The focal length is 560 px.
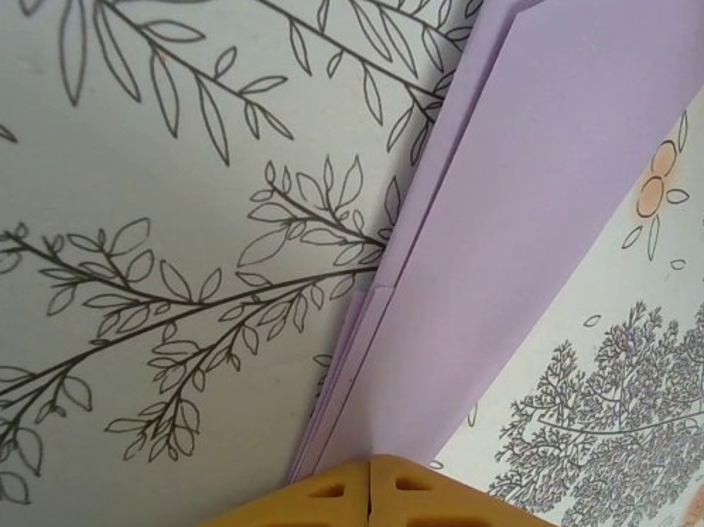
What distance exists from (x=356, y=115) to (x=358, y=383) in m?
0.040

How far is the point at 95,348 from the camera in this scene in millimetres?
61

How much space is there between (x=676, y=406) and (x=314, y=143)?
0.152 metres

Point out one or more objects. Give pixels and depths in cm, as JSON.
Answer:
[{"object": "paper", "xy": [518, 269], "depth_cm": 9.7}]

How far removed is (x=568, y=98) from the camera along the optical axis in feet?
0.294

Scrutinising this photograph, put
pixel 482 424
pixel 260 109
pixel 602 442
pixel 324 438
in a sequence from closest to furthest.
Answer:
pixel 260 109, pixel 324 438, pixel 482 424, pixel 602 442

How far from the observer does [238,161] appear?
0.064 metres

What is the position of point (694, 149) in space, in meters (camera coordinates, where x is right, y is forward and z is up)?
(0.075, 0.120, 0.025)

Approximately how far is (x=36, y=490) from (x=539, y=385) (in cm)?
9.2

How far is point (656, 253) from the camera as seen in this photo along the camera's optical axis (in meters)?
0.126

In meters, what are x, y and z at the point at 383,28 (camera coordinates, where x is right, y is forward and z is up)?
(0.004, 0.069, 0.029)

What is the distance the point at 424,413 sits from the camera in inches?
3.78

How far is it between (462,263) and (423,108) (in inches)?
1.02

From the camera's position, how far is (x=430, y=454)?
0.101 m

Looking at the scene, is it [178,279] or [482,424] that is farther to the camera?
[482,424]

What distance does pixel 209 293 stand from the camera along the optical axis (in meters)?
0.067

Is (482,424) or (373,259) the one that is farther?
(482,424)

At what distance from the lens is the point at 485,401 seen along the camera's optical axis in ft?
0.349
